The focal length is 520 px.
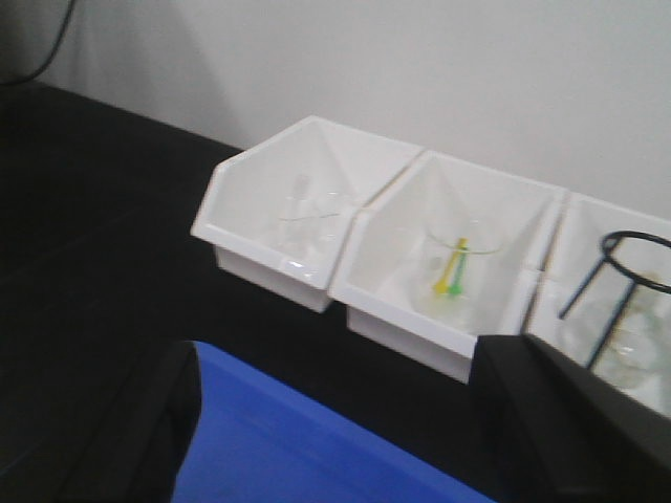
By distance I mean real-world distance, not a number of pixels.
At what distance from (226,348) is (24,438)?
0.170 meters

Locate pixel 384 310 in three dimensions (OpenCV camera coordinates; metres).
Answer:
(0.043, 0.063, 0.442)

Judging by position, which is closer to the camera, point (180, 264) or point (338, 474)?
point (338, 474)

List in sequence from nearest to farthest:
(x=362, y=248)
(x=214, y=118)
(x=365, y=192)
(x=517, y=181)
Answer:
(x=362, y=248)
(x=517, y=181)
(x=365, y=192)
(x=214, y=118)

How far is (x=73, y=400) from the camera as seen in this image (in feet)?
1.401

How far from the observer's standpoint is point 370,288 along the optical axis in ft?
1.682

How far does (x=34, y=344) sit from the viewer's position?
473 mm

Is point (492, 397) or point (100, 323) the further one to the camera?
point (100, 323)

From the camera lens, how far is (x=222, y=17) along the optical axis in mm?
725

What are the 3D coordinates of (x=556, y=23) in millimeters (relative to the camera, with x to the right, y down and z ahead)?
(226, -218, 528)

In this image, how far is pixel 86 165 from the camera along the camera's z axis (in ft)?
2.565

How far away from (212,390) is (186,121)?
1.801 ft

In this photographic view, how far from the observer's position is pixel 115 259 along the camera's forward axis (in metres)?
0.591

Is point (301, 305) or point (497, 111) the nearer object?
point (301, 305)

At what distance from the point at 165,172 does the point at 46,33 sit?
38.3cm

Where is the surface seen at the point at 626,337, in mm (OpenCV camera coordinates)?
(245, 84, 437)

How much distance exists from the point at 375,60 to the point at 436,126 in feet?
0.365

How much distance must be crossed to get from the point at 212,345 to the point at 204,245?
0.676ft

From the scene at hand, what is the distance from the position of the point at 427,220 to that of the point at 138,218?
36.6 centimetres

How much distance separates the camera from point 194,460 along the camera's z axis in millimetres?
388

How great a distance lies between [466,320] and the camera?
1.668 ft

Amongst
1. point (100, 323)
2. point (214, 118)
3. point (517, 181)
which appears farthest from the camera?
point (214, 118)

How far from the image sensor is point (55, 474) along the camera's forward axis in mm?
72
